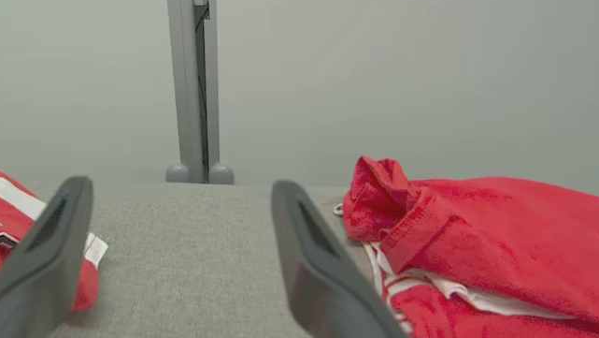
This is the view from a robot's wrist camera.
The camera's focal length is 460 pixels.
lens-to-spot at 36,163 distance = 68.2cm
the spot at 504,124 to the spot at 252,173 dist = 34.8cm
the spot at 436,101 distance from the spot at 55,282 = 65.0cm
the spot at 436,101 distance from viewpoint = 67.3cm
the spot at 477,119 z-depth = 68.7cm
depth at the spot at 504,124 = 69.3cm
